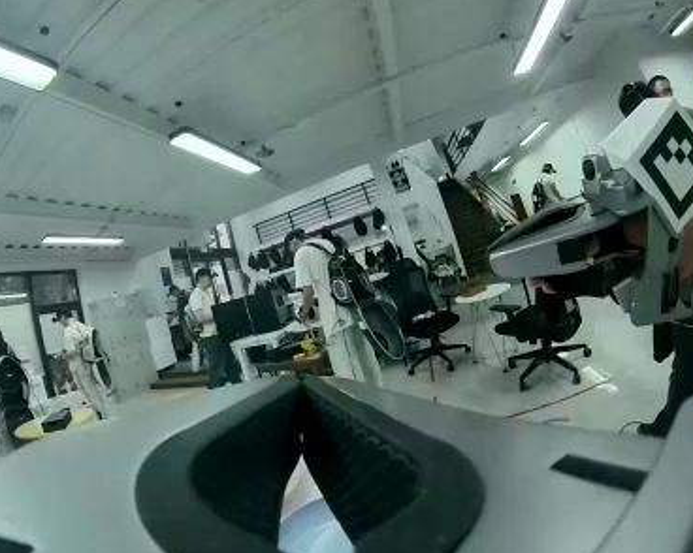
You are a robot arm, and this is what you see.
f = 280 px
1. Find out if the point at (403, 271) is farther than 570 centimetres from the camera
No
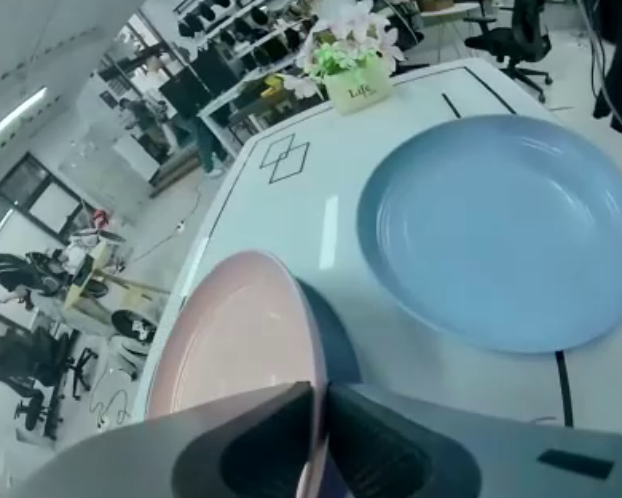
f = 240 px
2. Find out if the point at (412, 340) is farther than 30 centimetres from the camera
No
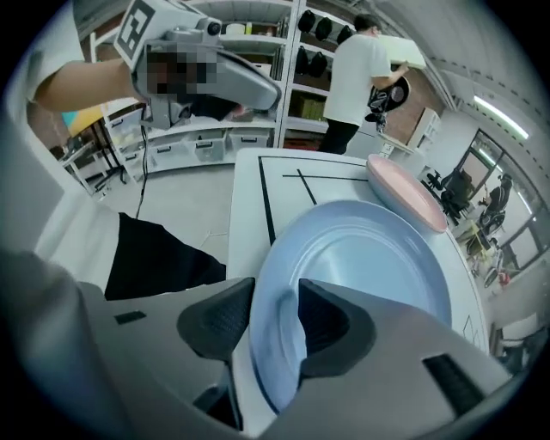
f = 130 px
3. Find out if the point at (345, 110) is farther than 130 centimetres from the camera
No
